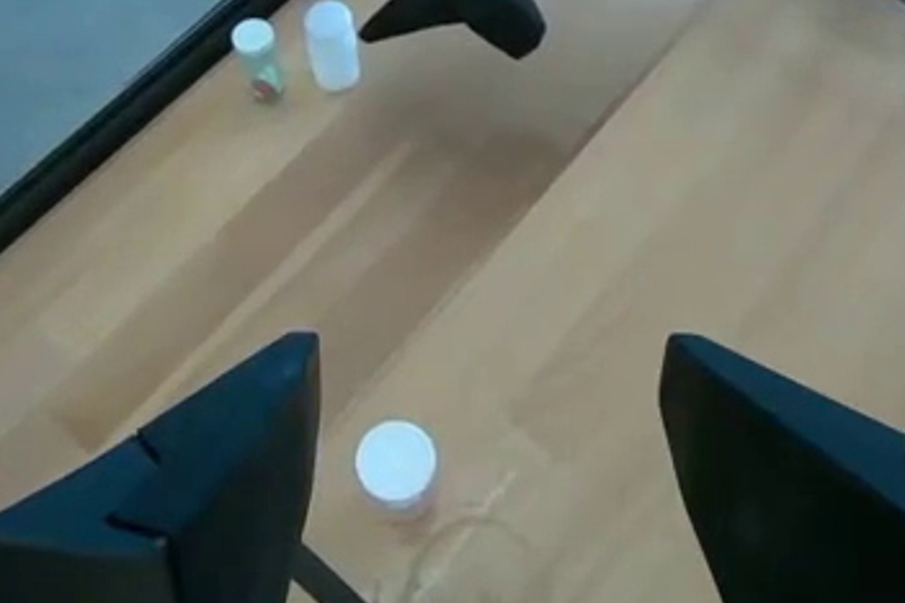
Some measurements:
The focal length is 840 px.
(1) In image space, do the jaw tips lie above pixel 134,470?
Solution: yes
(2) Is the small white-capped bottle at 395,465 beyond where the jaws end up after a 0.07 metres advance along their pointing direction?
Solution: yes
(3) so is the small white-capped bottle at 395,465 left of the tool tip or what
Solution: yes
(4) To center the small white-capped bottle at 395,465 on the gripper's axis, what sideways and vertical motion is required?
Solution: left by 0.016 metres, then down by 0.107 metres
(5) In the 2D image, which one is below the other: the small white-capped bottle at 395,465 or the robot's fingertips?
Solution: the small white-capped bottle at 395,465
